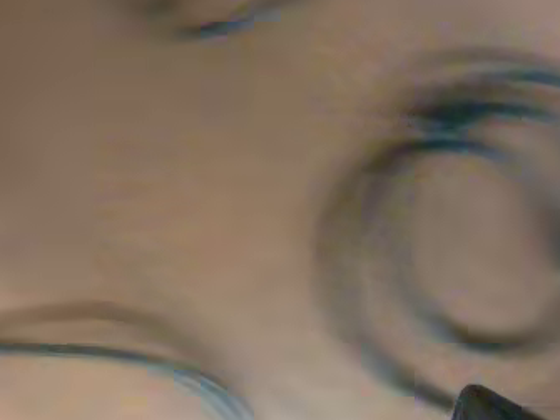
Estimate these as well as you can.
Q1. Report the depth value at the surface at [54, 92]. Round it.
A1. About 10 in.

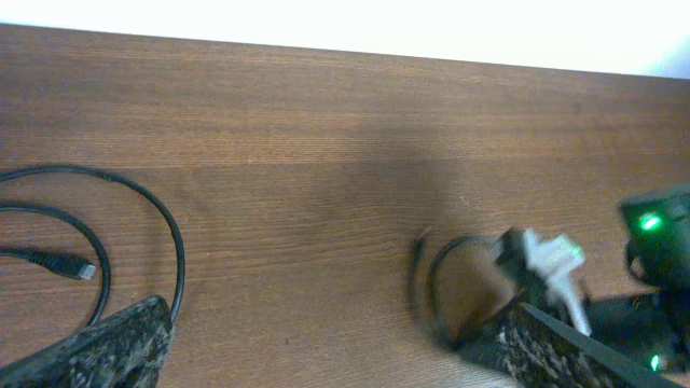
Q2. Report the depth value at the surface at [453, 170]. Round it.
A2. About 16 in.

